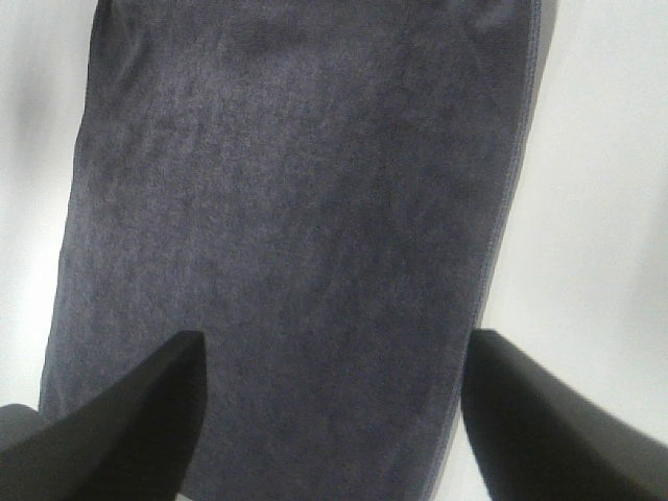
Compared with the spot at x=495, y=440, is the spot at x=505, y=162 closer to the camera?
No.
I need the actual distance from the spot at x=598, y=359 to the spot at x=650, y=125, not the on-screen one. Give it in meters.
About 0.129 meters apart.
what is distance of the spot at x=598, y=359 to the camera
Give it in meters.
Roughly 0.291 meters from the viewpoint.
